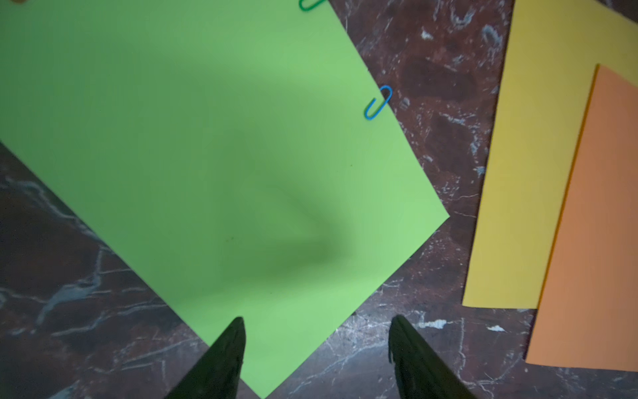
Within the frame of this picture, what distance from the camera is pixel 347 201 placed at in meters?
0.13

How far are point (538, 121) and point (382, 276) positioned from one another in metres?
0.15

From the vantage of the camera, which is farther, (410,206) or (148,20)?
(410,206)

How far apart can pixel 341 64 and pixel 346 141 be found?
38 millimetres

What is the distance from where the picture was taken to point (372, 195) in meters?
0.13

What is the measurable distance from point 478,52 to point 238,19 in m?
0.14

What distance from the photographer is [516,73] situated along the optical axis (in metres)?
0.14

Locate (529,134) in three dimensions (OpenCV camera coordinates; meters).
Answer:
(0.143, -0.041, 0.151)

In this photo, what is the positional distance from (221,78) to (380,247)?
0.12 m

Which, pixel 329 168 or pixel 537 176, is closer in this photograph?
pixel 329 168

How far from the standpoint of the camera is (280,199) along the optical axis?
117 mm

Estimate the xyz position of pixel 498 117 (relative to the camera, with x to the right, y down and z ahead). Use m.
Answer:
(0.116, -0.049, 0.144)

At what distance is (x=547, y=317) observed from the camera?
168 millimetres

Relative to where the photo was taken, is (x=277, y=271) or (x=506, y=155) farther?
(x=506, y=155)

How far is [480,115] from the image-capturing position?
0.466 ft

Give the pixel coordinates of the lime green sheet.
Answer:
(213,155)

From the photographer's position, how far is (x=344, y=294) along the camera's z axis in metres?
0.13

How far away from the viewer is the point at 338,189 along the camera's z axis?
124 mm
